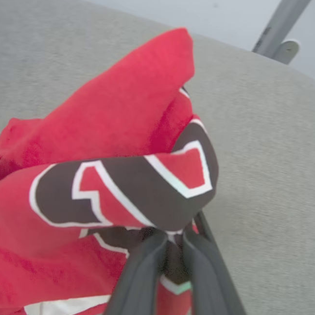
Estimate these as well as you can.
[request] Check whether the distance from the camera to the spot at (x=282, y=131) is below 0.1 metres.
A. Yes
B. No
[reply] B
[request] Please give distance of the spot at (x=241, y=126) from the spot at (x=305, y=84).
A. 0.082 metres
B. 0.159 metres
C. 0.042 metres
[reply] B
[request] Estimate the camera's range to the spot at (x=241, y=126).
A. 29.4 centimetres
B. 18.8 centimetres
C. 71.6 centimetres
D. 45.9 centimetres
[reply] A
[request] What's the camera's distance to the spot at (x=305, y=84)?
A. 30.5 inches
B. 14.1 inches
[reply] B
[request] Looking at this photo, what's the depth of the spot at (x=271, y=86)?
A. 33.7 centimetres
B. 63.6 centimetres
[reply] A
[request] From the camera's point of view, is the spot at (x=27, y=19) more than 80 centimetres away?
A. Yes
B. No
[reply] B
